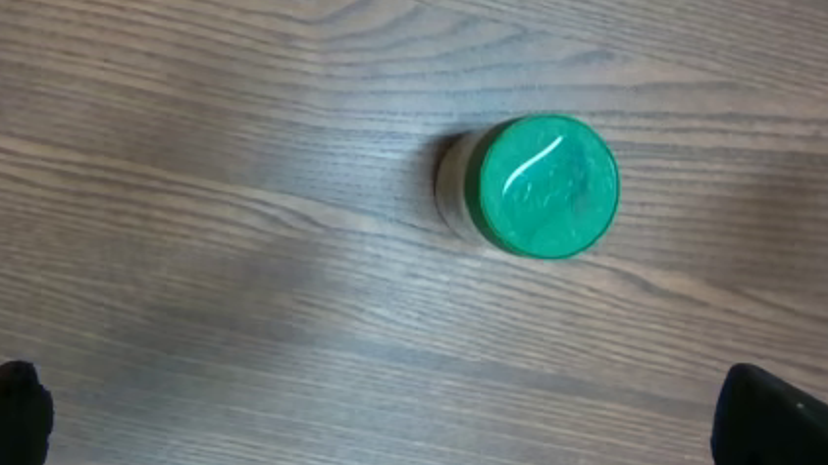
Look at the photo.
(1) Please say distance from gripper finger tip until the jar. Don't use digits.
Solution: Two hundred one millimetres.
